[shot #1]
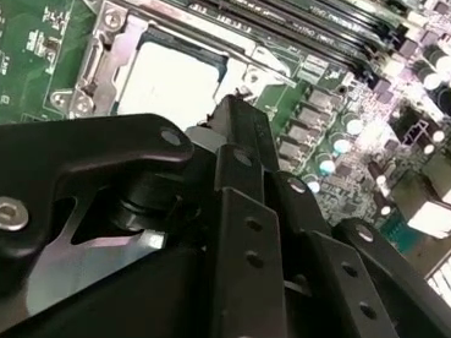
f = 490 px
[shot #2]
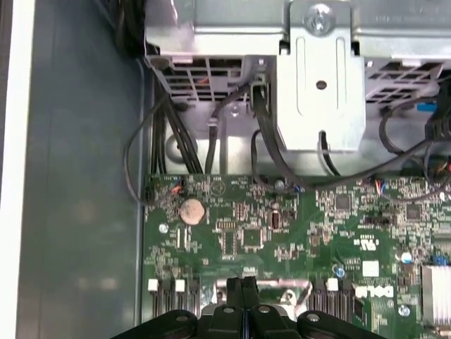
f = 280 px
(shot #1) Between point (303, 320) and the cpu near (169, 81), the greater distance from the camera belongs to the cpu near (169, 81).
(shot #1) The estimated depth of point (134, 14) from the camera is 0.211 m.
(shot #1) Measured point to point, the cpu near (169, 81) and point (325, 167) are 0.093 m apart.
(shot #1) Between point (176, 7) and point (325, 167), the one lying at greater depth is point (325, 167).
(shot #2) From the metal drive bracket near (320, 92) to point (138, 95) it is 0.139 m.
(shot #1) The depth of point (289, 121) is 0.248 m.
